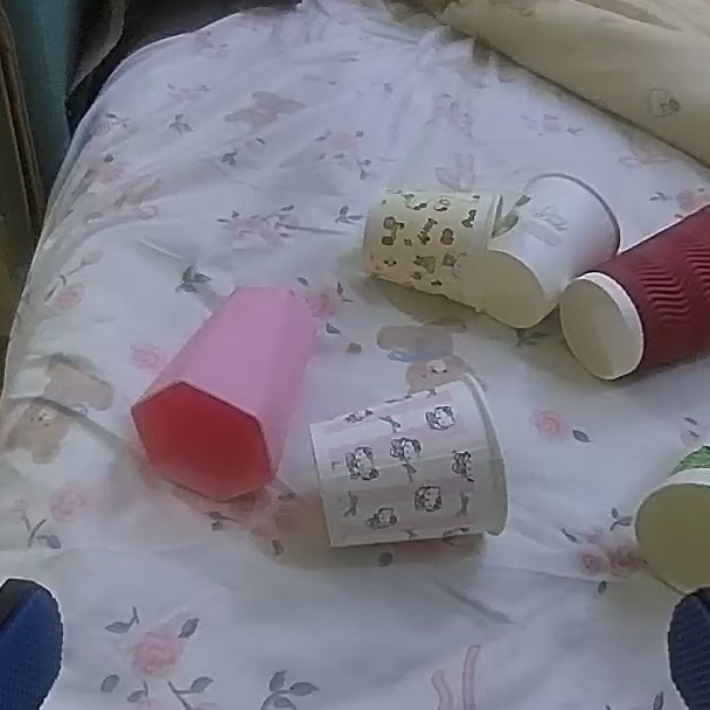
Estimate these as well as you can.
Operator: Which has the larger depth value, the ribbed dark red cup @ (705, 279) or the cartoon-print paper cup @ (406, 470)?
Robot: the ribbed dark red cup
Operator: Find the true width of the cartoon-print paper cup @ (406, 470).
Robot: about 7.1 cm
